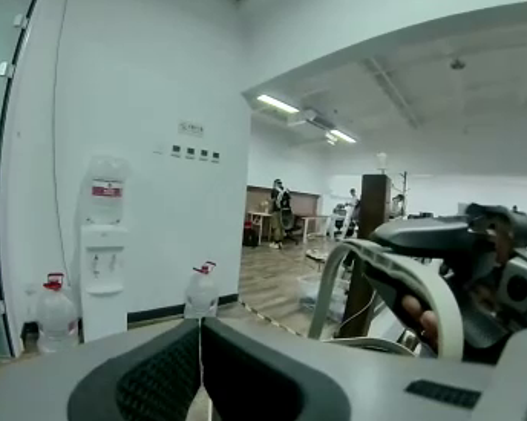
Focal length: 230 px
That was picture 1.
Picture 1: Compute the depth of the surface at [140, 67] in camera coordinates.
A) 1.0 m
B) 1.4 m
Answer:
B) 1.4 m
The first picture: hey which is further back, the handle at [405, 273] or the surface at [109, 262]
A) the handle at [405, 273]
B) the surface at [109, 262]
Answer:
B) the surface at [109, 262]
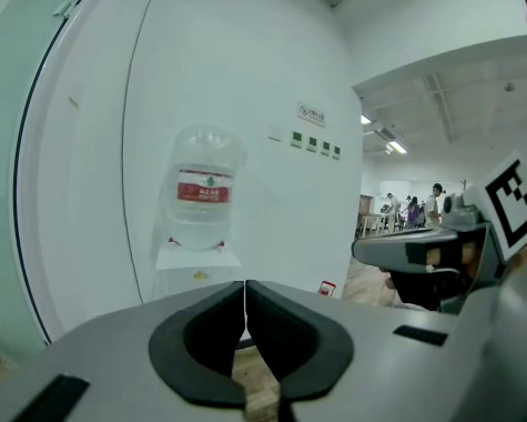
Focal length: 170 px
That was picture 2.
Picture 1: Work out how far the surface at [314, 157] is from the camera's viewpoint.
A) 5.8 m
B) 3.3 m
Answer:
A) 5.8 m
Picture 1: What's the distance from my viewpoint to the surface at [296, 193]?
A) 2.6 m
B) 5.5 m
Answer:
B) 5.5 m
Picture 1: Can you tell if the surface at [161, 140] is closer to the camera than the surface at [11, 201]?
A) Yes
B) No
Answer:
B) No
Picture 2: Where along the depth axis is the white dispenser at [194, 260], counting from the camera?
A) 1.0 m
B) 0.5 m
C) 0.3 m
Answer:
B) 0.5 m
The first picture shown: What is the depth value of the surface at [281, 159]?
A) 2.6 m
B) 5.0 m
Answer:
B) 5.0 m
